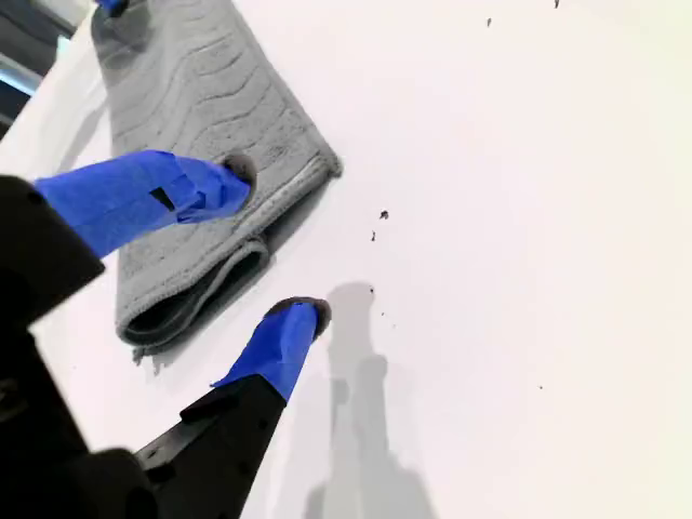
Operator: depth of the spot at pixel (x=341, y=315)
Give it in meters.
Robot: Approximately 0.17 meters.
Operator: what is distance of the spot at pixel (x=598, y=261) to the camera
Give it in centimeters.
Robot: Around 12 centimeters.
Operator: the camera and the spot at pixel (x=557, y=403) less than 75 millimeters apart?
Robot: No.
